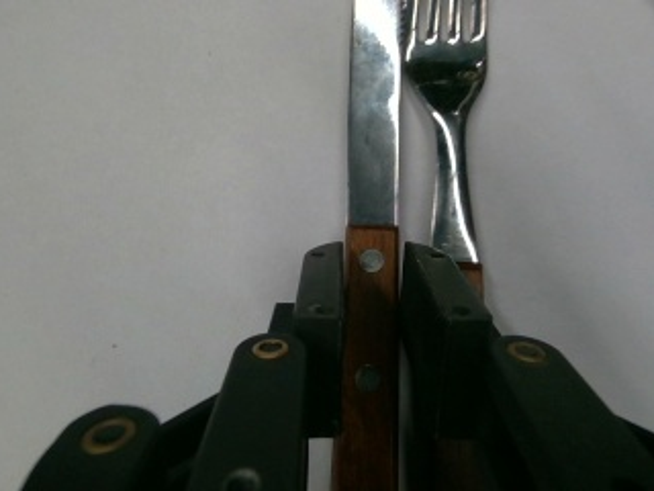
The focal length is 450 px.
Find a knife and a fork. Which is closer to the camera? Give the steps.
Knife: at (366, 442), depth: about 8.7 cm
Fork: at (444, 50), depth: about 12.3 cm
Depths: 8.7 < 12.3
Closer to the camera: knife
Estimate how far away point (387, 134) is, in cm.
11.9
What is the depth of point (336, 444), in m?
0.087
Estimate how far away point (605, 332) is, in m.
0.109
